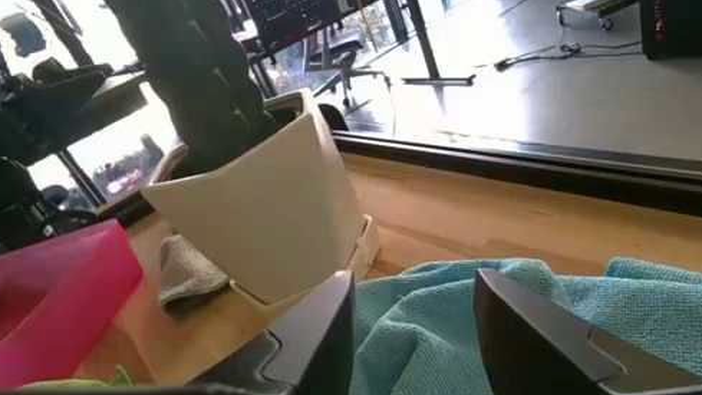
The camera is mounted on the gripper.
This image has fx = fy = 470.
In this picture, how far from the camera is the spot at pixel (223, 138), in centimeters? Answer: 32.7
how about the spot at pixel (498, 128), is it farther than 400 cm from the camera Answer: No.
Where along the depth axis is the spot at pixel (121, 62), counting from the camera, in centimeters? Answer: 54.8
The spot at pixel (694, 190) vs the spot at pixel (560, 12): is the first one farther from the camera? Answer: No.
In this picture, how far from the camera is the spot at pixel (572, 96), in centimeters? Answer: 242.7
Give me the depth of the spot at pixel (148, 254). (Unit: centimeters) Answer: 57.0
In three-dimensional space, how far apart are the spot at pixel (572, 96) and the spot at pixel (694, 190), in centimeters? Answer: 239.8
